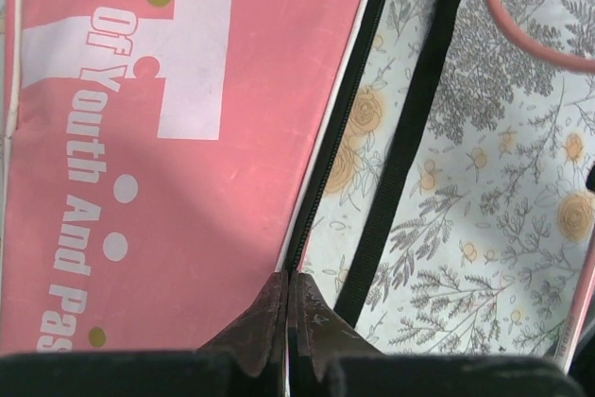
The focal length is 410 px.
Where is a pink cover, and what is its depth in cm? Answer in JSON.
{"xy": [176, 92], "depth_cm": 18.1}
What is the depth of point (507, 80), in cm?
30.1
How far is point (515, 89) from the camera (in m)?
0.30
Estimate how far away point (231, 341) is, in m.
0.08
